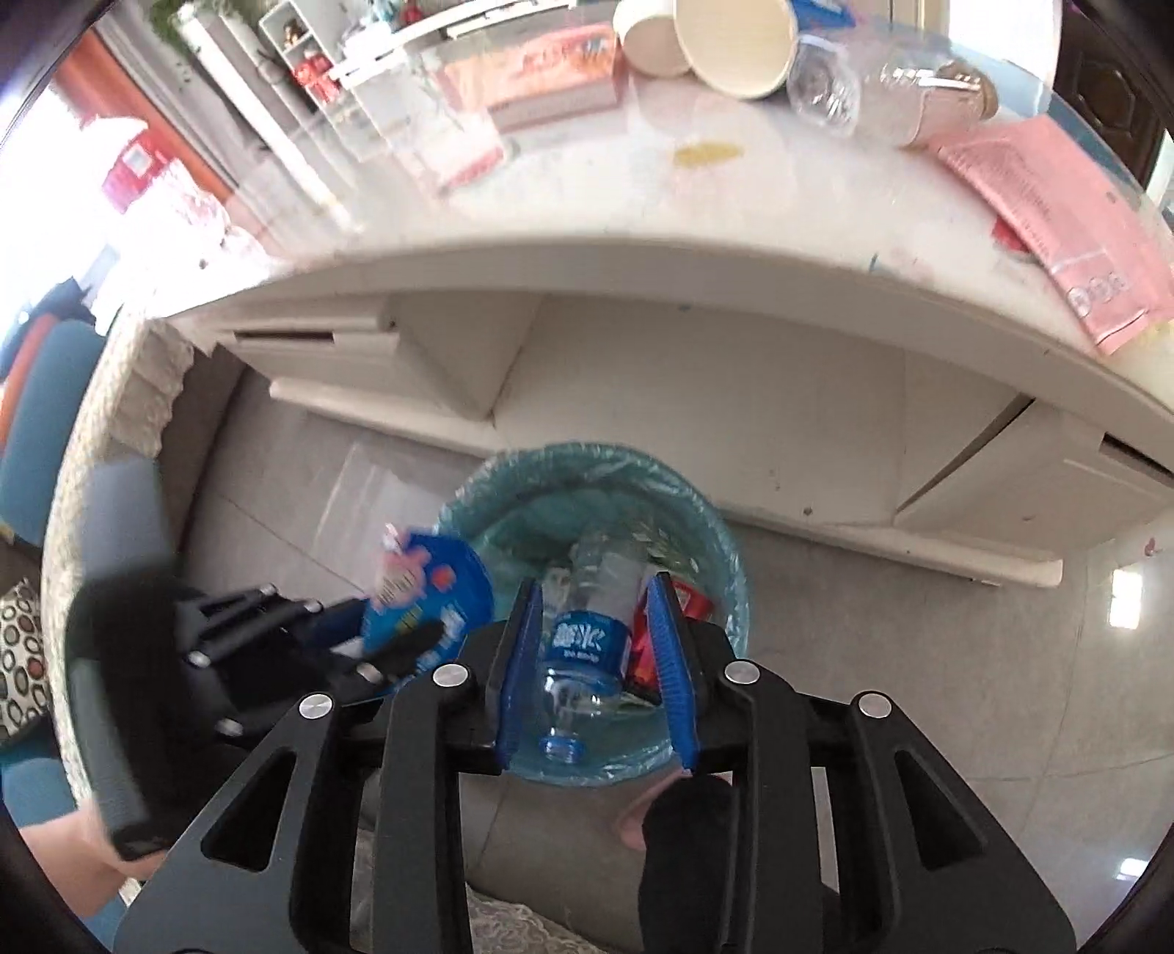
1. Relative to the camera, what is the 3D location of the blue liner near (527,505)? Give three values in cm along the axes x right, y up, z backward.
[-5.5, -2.3, -38.0]
2. where is the blue packet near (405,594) relative to the camera? answer as x, y, z in cm, using x right, y up, z backward.
[-8.0, -4.9, -17.6]
3. Please provide the camera-relative position of the blue label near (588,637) as an (x, y, z) triple in cm, using the convention x right, y up, z backward.
[-0.3, -11.5, -31.2]
